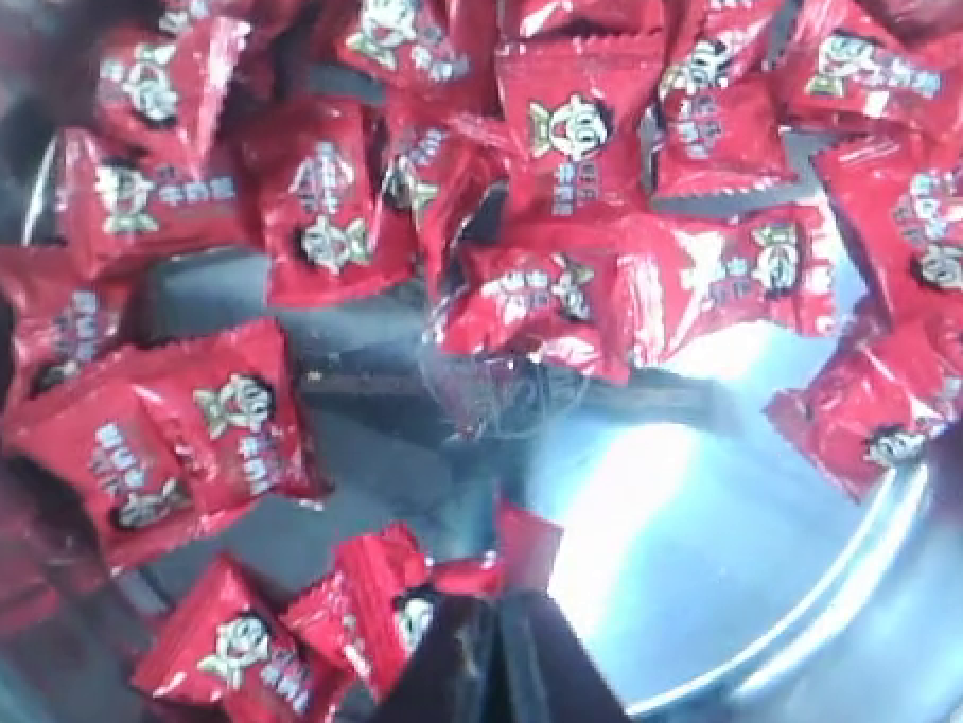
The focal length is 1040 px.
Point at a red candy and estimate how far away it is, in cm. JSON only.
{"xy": [870, 414], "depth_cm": 21.1}
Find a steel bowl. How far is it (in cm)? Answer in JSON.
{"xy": [809, 645], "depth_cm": 23.1}
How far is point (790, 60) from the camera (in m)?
0.21
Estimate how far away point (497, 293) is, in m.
0.21
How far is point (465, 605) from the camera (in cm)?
11.1
